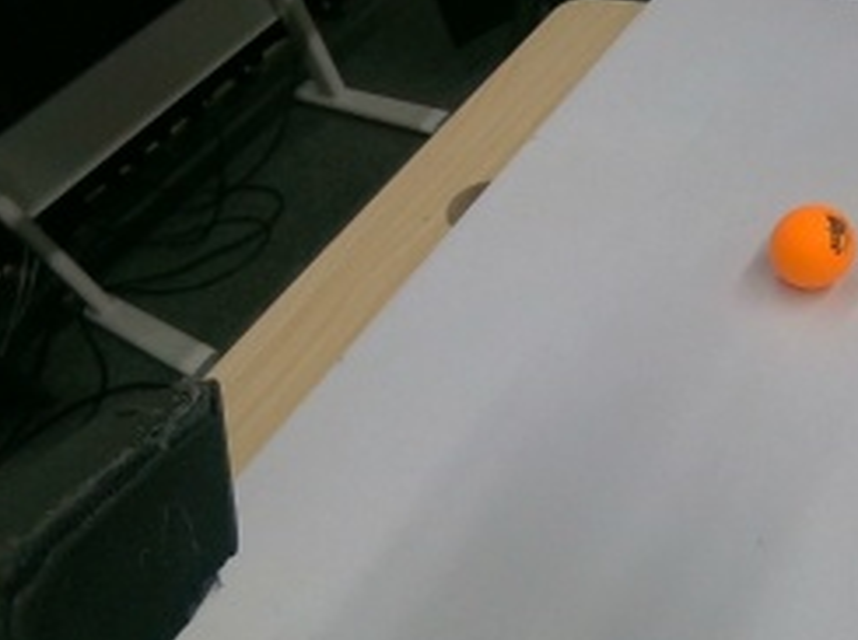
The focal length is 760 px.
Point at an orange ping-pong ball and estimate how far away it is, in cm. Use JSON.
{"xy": [810, 246], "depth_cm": 35.5}
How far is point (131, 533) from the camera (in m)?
0.067
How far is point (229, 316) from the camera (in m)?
1.508
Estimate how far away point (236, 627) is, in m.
0.343
